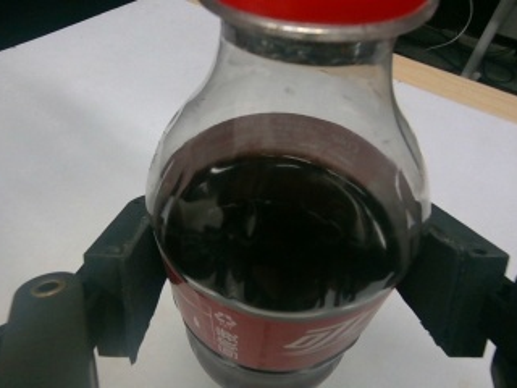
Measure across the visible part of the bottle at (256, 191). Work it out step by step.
Physical span ≈ 6.1 cm
Edges: (147, 188), (427, 196)
Apparent span = √((427 − 147)² + (196 − 188)²) = 280 px
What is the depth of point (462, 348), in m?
0.076
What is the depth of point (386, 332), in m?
0.211
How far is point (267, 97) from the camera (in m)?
0.060
